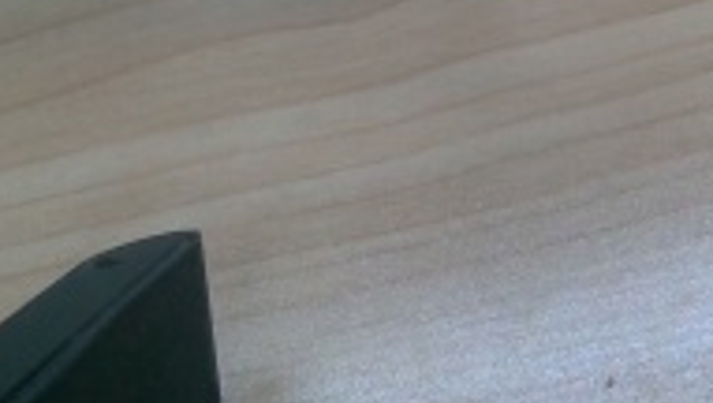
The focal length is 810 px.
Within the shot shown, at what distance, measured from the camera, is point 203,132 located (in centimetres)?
13.3

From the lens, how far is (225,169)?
0.422ft

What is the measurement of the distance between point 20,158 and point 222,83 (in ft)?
0.10

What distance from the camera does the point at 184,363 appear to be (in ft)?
0.28

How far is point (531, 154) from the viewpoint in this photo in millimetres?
122

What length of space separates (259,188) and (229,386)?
30 mm

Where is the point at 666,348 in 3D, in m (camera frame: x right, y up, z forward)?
(0.042, -0.020, 0.104)

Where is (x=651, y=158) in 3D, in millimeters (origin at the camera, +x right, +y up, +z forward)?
(45, 7, 119)

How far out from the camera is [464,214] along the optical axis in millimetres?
119

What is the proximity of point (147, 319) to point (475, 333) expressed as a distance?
0.151 feet

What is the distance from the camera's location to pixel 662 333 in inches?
4.13

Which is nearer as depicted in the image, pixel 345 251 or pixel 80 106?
pixel 345 251

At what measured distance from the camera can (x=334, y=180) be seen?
125 millimetres

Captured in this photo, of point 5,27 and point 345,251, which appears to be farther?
point 5,27

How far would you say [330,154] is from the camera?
127mm

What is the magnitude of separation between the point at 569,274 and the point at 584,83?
35 millimetres

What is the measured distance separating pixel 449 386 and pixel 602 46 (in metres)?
0.06

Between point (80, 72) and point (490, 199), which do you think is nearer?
point (490, 199)

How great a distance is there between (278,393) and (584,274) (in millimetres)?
45

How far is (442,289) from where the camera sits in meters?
0.11

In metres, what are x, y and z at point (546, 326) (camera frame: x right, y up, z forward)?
(0.026, -0.017, 0.108)
